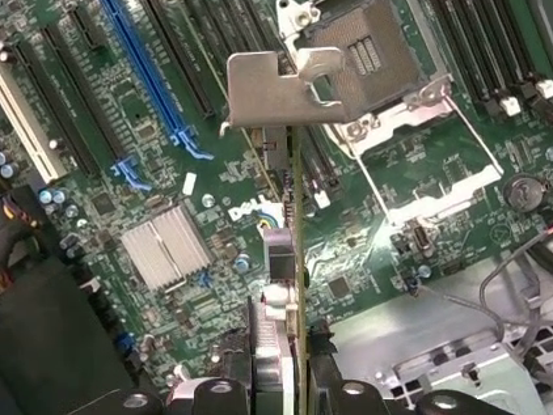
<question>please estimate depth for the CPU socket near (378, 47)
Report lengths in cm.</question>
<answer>29.3 centimetres</answer>
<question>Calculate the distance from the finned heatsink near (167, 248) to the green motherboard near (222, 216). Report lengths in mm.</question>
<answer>39 millimetres</answer>
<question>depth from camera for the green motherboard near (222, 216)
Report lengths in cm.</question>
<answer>32.2 centimetres</answer>
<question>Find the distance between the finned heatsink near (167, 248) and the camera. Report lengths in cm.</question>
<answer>31.8 centimetres</answer>
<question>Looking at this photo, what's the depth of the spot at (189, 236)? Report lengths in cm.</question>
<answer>31.5 centimetres</answer>
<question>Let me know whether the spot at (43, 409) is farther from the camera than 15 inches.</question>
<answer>no</answer>
